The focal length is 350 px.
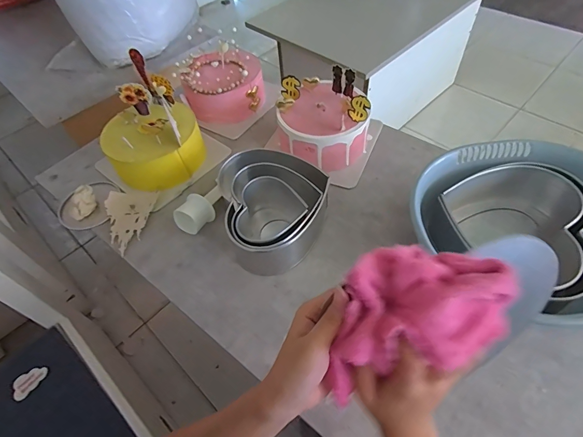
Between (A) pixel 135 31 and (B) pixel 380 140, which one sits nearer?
(B) pixel 380 140

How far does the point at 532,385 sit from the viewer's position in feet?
1.456

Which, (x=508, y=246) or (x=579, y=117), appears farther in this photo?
(x=579, y=117)

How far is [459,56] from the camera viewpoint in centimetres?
142.1

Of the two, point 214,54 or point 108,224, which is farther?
point 214,54

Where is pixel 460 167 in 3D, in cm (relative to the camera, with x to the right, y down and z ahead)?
(26.7, -8.1, 55.1)

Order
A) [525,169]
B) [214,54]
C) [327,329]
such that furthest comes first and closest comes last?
[214,54] > [525,169] > [327,329]

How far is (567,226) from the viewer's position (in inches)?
18.43

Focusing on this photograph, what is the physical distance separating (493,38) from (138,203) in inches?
75.42

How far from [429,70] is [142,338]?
1.313m

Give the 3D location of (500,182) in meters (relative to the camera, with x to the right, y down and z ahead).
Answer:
(0.331, -0.057, 0.550)

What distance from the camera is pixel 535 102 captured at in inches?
59.48

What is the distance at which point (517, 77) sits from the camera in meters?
1.708

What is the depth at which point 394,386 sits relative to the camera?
0.269 meters

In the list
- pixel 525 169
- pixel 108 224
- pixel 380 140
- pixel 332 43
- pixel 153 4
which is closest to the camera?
pixel 525 169

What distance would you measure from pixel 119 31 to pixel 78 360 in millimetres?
786

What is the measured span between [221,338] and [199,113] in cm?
49.5

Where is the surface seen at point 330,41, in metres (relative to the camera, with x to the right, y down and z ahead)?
(0.147, -0.669, 1.322)

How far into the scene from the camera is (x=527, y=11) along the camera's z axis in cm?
211.3

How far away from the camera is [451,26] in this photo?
46.24 inches

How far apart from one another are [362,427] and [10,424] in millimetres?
639

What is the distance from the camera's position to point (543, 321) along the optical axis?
39.0cm

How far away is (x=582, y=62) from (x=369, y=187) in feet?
5.616
